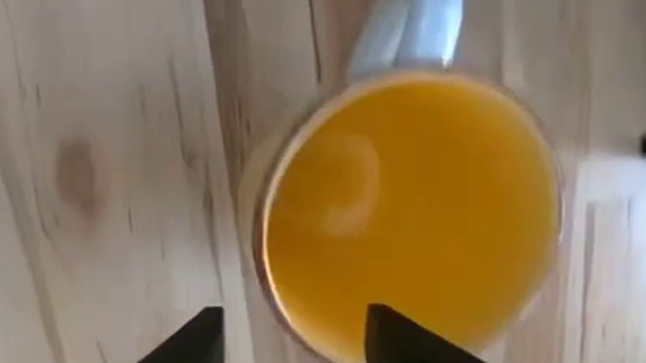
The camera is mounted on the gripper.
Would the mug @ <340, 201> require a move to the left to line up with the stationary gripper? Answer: yes
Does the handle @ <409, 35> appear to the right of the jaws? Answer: yes
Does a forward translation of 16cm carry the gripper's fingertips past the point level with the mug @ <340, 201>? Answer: yes
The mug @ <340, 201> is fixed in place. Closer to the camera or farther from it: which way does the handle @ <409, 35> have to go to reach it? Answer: farther
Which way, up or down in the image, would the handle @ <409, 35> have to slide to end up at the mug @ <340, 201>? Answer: down
